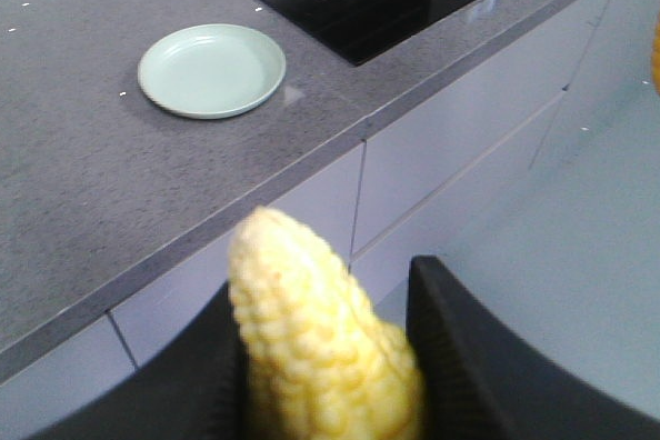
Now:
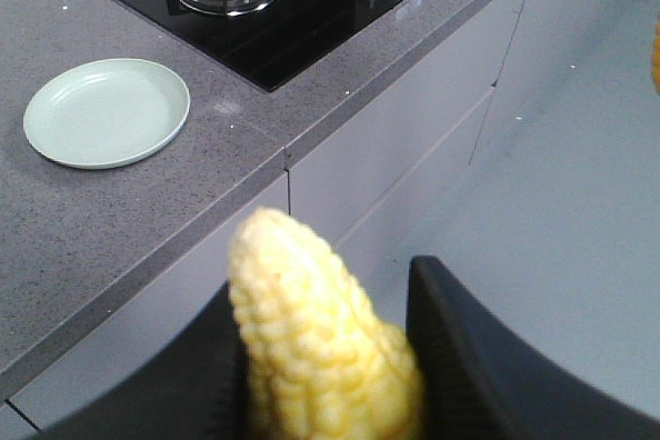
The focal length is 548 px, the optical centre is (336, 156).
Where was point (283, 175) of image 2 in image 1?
[361, 144]
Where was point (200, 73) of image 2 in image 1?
[292, 45]
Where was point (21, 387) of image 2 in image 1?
[125, 296]
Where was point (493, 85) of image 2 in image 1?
[564, 89]
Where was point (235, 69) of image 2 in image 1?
[324, 43]
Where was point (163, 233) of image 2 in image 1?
[255, 180]
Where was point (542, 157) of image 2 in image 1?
[606, 170]
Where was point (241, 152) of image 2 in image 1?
[327, 117]
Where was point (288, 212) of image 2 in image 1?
[360, 182]
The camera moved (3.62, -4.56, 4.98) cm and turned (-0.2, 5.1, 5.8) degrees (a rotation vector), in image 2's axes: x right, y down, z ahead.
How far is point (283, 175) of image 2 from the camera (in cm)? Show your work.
In image 1: (361, 144)
Lens distortion: small
With the camera's turn undone = (361, 144) rotated by (0.2, -5.1, -5.8) degrees = (311, 142)
Shift in y = 142 - 175 = -33 px
Pixels from centre = 142 - 156 = -14 px
Depth = (focal length * move down - pixels from centre * move ahead) / shift = (548 * (-4.56) - (-14) * 4.98) / (-33) = (-2498.88 - (-69.72)) / (-33) = -2429.16 / (-33) = 73.6 cm
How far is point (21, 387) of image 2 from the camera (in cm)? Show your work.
In image 1: (125, 296)
Lens distortion: small
With the camera's turn undone = (125, 296) rotated by (0.2, -5.1, -5.8) degrees = (83, 323)
Shift in y = 323 - 387 = -64 px
Pixels from centre = 323 - 156 = 167 px
Depth = (focal length * move down - pixels from centre * move ahead) / shift = (548 * (-4.56) - 167 * 4.98) / (-64) = (-2498.88 - 831.66) / (-64) = -3330.54 / (-64) = 52.0 cm
